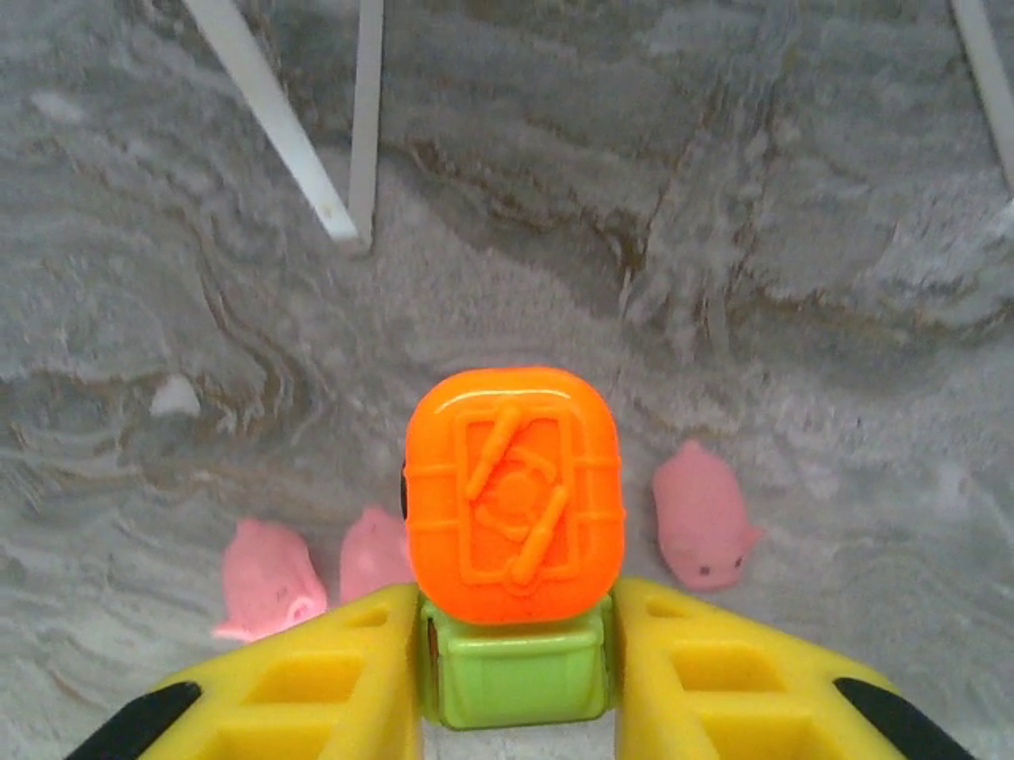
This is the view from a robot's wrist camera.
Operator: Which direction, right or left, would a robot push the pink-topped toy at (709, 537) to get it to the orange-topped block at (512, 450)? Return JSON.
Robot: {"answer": "left"}
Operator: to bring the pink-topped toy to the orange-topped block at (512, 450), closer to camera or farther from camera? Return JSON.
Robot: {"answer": "closer"}
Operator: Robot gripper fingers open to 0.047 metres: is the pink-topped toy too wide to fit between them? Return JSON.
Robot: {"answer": false}
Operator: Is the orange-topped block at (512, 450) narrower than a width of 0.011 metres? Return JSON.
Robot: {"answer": false}
